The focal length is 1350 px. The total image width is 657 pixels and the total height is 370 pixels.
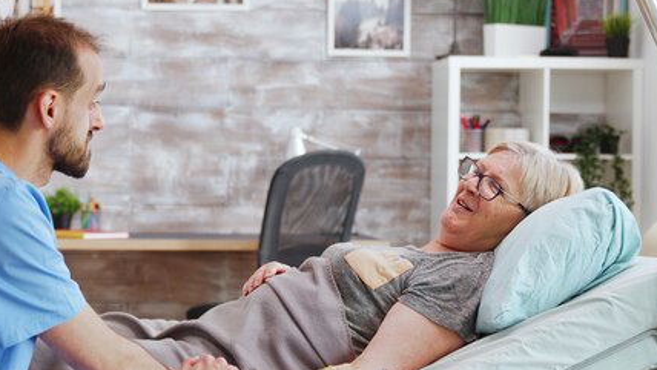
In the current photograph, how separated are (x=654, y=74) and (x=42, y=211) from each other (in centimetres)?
356

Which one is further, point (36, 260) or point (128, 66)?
point (128, 66)

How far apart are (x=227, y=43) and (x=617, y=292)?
126 inches

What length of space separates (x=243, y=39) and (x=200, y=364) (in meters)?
3.25

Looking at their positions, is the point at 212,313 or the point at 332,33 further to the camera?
the point at 332,33

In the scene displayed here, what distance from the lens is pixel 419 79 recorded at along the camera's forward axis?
5.23 metres

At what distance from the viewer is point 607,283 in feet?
7.31

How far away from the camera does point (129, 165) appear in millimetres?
5105

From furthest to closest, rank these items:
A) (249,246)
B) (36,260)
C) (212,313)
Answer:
(249,246), (212,313), (36,260)

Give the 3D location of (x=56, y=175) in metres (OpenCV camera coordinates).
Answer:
(-1.02, -0.03, 5.00)

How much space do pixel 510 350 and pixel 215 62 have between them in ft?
10.6

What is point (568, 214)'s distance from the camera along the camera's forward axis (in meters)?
2.26

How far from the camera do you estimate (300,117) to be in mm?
5164

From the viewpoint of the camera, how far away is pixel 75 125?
1.90 meters

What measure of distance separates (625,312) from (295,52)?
10.5ft

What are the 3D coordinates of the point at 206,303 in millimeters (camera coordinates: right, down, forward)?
(-460, 446, 5059)

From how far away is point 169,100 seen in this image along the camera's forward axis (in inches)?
202

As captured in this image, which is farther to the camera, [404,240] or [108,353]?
[404,240]

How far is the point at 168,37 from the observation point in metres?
5.11

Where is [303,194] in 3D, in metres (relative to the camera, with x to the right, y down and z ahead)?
(-0.08, 0.03, 4.33)

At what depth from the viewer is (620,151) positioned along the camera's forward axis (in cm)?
517

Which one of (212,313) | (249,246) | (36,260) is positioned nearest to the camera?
(36,260)

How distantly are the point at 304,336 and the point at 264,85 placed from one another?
9.34ft
